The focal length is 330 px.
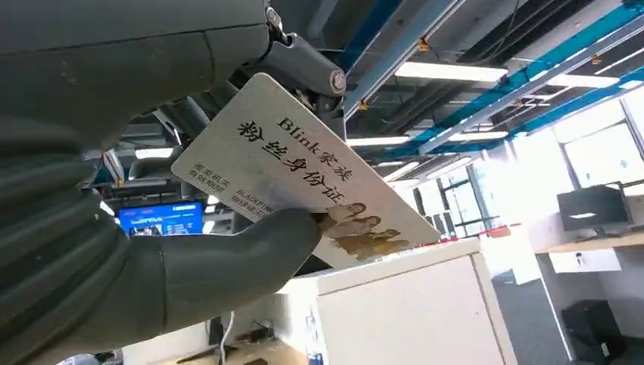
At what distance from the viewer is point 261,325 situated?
1.364 meters
